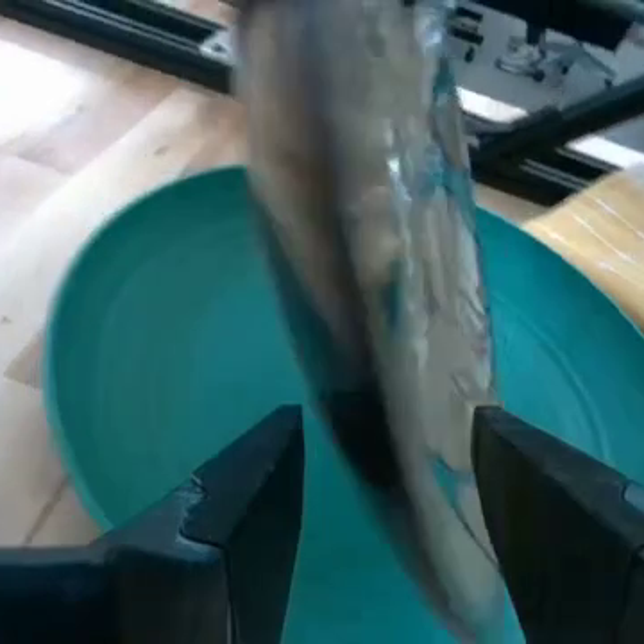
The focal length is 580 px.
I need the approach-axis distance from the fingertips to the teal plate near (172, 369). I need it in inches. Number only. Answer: 4.0
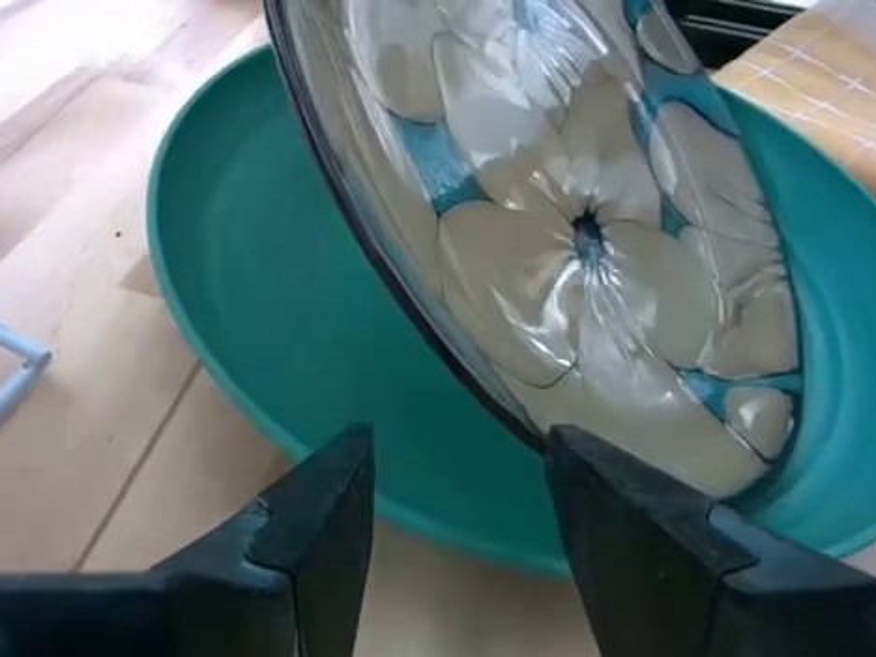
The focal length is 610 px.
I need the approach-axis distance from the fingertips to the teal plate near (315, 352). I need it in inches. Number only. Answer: 3.0
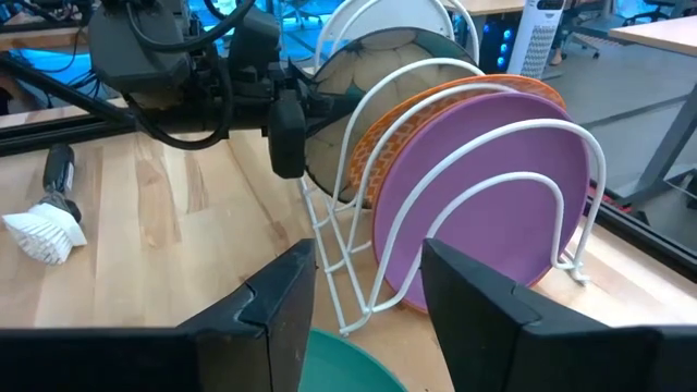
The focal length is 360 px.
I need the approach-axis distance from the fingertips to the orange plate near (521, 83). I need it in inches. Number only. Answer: 7.3
